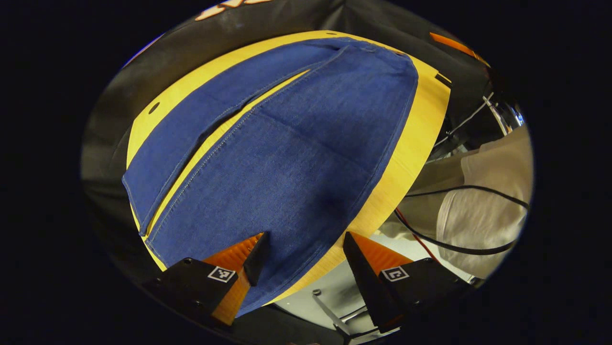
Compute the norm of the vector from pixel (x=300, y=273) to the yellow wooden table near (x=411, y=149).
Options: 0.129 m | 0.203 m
0.203 m
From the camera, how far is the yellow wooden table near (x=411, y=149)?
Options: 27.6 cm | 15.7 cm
15.7 cm
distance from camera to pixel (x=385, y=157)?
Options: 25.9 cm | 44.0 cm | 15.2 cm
15.2 cm
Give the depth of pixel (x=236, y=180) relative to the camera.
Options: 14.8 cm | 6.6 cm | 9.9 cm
14.8 cm
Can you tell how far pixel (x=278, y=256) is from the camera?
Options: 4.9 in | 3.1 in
4.9 in
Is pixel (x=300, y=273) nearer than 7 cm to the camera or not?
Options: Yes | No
No
